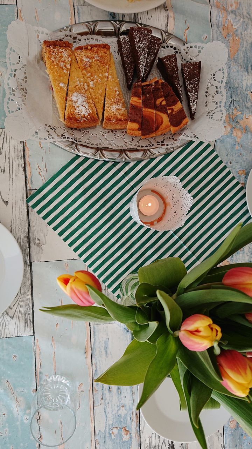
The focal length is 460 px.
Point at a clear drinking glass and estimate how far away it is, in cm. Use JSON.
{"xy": [53, 411], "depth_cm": 89.5}
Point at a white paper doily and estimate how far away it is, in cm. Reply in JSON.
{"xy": [44, 110], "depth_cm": 87.5}
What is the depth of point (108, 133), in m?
0.91
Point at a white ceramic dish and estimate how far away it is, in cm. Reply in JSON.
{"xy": [175, 418], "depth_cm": 87.7}
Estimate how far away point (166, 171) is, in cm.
91.8
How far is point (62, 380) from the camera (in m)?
0.93
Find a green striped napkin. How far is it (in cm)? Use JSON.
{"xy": [111, 220], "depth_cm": 90.0}
